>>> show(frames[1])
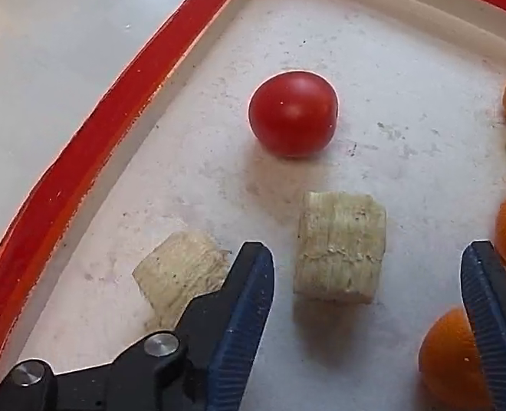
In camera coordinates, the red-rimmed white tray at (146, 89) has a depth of 17.3cm.
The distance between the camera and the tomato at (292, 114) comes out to 16.1cm.
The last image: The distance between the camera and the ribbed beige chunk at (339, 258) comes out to 14.1cm.
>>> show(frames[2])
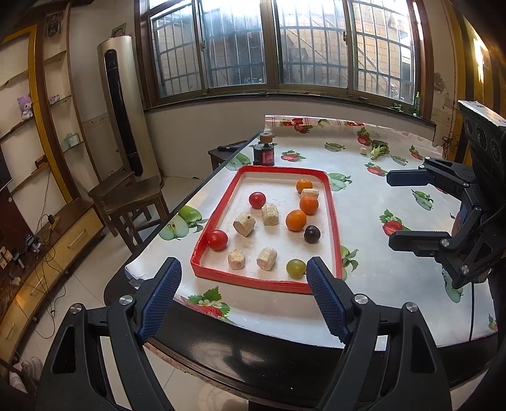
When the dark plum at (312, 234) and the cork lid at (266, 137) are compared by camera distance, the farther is the cork lid.
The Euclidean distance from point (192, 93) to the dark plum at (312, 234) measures 186.9cm.
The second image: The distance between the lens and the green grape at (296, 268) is 24.0cm.
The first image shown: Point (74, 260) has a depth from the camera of 16.3cm.
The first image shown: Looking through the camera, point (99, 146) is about 16.1cm away.
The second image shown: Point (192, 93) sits 162.8cm from the camera.
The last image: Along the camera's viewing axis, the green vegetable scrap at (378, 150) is 53.7cm out.
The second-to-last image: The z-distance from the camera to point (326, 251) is 14.2cm.
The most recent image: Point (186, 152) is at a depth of 194.3cm.
